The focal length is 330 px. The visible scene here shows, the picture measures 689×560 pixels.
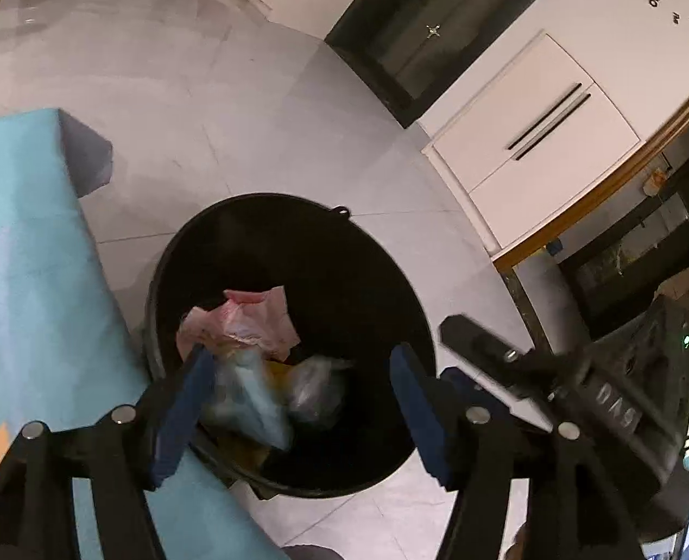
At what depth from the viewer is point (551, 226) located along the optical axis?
128.7cm

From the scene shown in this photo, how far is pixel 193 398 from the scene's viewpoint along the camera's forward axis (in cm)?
8.9

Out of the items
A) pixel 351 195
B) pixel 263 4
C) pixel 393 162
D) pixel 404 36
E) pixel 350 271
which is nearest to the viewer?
pixel 350 271

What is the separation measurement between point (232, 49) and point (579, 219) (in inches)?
64.98

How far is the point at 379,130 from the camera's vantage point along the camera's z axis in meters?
1.45

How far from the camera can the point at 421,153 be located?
5.359ft

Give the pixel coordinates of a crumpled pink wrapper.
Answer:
(254, 320)

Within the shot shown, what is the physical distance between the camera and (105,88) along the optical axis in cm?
61.1

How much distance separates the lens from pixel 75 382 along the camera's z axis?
136mm

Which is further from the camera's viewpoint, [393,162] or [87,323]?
[393,162]

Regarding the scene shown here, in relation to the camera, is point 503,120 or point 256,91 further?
point 503,120

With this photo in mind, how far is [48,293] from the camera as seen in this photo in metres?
0.14

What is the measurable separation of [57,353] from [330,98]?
1.47 m

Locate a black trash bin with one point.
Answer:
(346, 236)

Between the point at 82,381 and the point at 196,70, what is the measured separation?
3.660ft

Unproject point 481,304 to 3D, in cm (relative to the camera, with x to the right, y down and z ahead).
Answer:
(53.7, 10.0, 121.9)

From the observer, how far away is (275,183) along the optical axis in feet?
2.71

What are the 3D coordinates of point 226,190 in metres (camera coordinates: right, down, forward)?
(-0.270, -0.207, 0.713)

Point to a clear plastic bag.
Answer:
(314, 388)

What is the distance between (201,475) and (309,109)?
125.7cm
